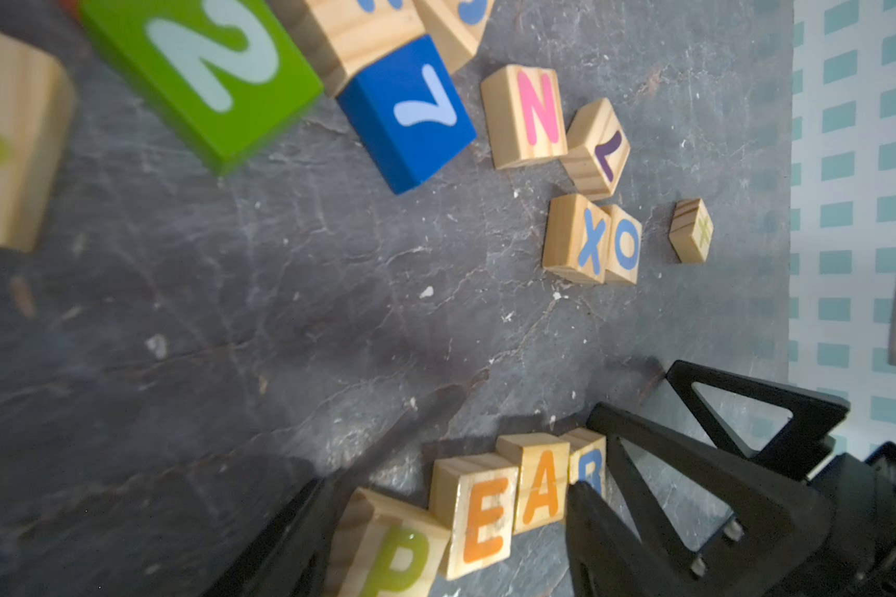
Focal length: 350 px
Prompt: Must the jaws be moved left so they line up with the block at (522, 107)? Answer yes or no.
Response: No

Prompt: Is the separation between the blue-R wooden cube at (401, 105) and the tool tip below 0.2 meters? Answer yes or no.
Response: Yes

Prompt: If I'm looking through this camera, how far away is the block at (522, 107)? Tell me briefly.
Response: 0.12 meters.

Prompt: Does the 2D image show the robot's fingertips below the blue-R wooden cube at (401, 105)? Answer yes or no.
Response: Yes.

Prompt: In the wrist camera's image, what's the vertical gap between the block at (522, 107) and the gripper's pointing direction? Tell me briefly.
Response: Approximately 0.09 meters up.

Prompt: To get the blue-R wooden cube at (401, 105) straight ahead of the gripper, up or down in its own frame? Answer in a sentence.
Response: Move the gripper up.

